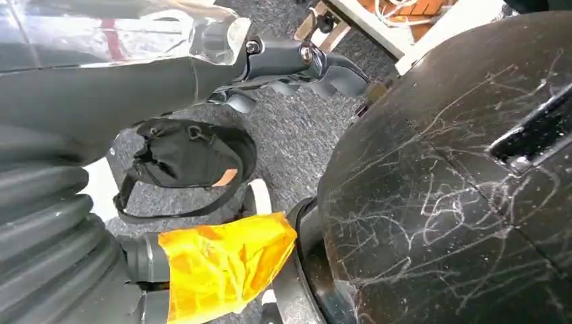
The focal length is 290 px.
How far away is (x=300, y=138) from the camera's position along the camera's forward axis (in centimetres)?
170.5

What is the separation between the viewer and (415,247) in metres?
0.075

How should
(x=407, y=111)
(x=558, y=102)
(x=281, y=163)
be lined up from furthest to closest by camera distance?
1. (x=281, y=163)
2. (x=407, y=111)
3. (x=558, y=102)

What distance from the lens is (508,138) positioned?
7.0cm

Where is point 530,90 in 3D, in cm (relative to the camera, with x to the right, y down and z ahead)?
(6.0, -1.8, 7.1)

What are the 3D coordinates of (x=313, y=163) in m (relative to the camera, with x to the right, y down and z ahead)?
(0.132, 0.001, 1.668)

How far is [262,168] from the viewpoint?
186.7 centimetres

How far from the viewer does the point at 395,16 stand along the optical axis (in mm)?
494

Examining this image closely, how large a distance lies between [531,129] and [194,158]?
1.237 m

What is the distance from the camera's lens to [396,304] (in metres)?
0.071

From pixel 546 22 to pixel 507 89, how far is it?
0.084ft

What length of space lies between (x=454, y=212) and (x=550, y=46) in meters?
0.050

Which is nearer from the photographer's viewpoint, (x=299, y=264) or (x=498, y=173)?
(x=498, y=173)

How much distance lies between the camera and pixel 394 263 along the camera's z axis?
0.255 ft

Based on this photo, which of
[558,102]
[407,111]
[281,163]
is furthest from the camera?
[281,163]

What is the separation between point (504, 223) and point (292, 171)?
168.8 cm

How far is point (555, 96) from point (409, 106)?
2.07 inches

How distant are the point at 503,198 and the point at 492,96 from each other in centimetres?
3.2

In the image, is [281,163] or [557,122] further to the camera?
[281,163]

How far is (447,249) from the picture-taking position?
0.068 meters

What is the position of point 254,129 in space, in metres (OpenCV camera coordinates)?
(-0.233, -0.219, 1.887)

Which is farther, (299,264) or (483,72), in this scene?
(299,264)

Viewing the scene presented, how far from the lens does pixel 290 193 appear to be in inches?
69.15
